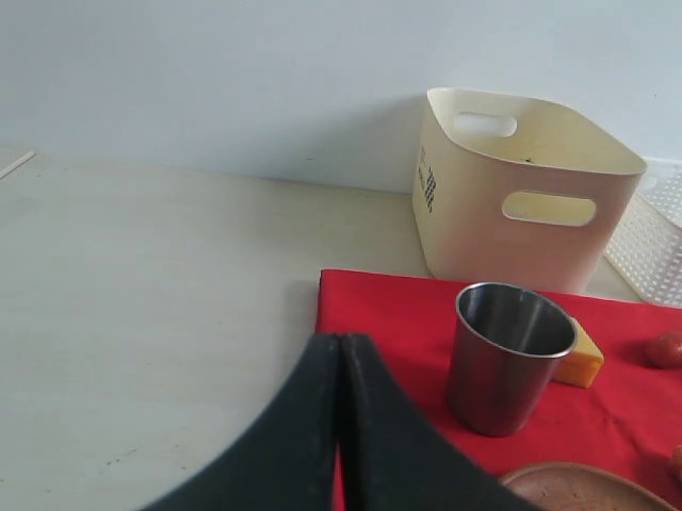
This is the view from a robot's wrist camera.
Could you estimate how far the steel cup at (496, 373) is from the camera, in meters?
0.319 m
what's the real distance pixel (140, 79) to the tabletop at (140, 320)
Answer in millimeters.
337 mm
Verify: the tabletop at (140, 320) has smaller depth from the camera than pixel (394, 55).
Yes
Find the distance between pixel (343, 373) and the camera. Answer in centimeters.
9.7 cm
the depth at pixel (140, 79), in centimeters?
63.6 cm
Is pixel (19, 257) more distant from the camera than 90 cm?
No
